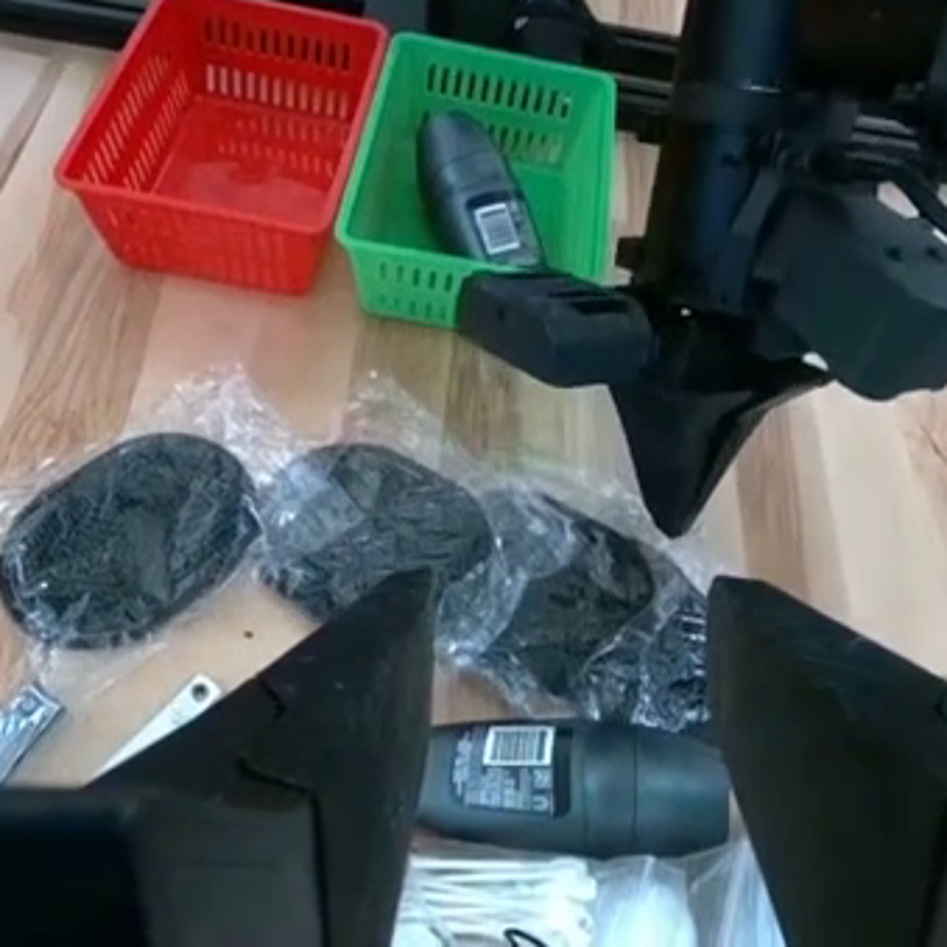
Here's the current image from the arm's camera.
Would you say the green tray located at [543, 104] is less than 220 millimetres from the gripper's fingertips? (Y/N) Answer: N
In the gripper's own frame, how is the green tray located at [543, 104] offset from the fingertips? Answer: right by 18 millimetres, up by 58 millimetres, forward by 398 millimetres
